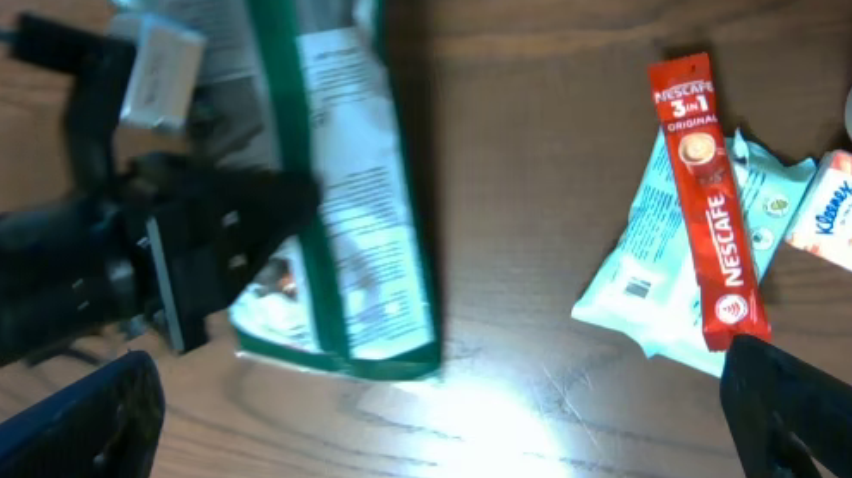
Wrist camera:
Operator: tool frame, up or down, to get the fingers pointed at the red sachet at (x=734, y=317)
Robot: Move down.
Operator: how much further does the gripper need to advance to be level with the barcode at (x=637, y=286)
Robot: Looks like 7.3 in.
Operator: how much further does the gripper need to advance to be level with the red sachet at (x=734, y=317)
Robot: Looks like 6.1 in.
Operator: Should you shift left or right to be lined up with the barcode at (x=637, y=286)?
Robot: I'm going with right.
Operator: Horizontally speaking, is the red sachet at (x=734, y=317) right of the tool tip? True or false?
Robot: True.
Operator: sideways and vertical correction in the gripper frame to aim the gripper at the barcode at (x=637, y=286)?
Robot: Go 4.5 in right and 4.1 in down.
